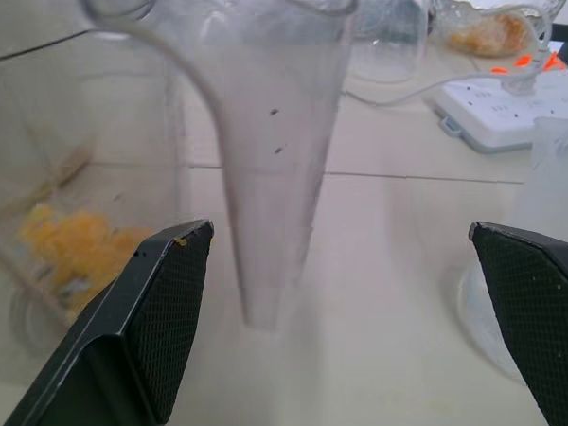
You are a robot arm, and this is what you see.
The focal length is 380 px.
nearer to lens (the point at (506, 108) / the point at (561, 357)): the point at (561, 357)
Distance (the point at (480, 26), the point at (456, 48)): 4.2 cm
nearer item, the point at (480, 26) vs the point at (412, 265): the point at (412, 265)
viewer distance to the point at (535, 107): 37.0 cm
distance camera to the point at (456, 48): 50.6 cm
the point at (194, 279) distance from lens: 8.7 cm
